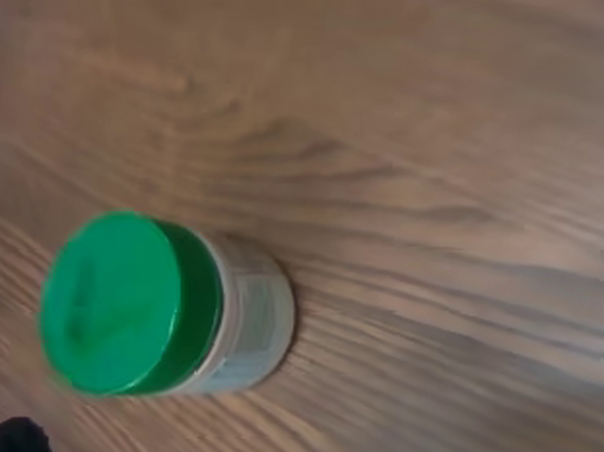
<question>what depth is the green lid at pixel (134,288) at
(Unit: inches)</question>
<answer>~8.5 inches</answer>
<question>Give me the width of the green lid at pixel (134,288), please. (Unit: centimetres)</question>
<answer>~6.7 centimetres</answer>
